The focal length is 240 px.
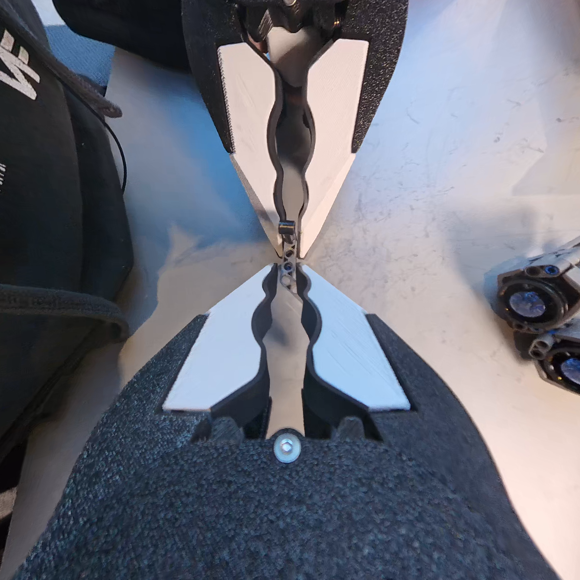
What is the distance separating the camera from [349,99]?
11.0 centimetres

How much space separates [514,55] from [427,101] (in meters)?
0.08

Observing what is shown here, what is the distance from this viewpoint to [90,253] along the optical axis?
0.15m

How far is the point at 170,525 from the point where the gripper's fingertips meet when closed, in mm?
126

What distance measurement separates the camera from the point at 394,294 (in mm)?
171

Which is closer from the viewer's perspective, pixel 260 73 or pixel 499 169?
pixel 260 73

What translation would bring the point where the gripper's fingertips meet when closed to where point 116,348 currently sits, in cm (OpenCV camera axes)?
(-12.1, 5.6, 1.8)

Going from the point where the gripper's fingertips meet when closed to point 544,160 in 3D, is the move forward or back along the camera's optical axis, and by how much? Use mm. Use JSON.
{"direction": "forward", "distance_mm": 30}

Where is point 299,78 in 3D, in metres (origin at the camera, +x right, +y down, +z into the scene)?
(0.005, -0.114, 0.131)

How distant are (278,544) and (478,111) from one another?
28.0 centimetres

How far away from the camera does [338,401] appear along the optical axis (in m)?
0.07

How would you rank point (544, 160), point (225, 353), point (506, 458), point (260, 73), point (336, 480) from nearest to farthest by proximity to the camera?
point (336, 480) → point (225, 353) → point (260, 73) → point (506, 458) → point (544, 160)

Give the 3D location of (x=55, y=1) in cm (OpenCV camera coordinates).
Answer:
(-19.6, -24.1, 20.3)

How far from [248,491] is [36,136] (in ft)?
0.61

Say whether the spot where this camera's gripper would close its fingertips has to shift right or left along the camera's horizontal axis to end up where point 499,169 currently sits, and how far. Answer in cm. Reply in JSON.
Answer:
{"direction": "right", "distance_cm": 15.8}

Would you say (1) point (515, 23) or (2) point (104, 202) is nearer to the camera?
(2) point (104, 202)

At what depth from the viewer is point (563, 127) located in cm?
18.6

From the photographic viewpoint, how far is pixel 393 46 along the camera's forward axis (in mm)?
101

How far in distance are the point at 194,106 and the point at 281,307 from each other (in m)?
0.18

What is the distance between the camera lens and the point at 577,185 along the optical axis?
179mm

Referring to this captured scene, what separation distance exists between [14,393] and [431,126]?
12.61 inches

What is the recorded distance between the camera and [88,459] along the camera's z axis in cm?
5.3

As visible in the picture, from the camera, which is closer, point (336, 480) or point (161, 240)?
point (336, 480)

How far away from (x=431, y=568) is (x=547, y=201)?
0.24m

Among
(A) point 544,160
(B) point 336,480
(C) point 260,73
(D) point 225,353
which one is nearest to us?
(B) point 336,480

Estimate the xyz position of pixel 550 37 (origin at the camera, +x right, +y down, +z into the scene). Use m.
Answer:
(0.213, -0.206, 0.199)

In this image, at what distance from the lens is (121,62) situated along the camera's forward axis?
20.8cm
